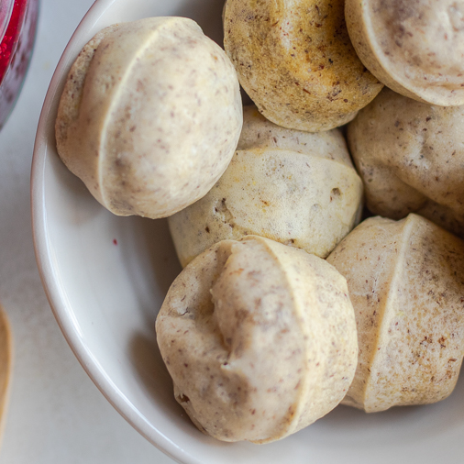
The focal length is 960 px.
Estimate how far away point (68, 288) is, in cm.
22.3
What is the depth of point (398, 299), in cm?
21.9
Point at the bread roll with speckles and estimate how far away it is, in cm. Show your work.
Pixel: (258, 340)
Edge pixels: (256, 237), (258, 441)
Apparent size = √((258 − 256)² + (441 − 237)²) = 204 px
Real size ≈ 4.4 cm
Distance = focal length × real size / apparent size = 960 × 4.4 / 204 = 20.7 cm
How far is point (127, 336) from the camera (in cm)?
23.4
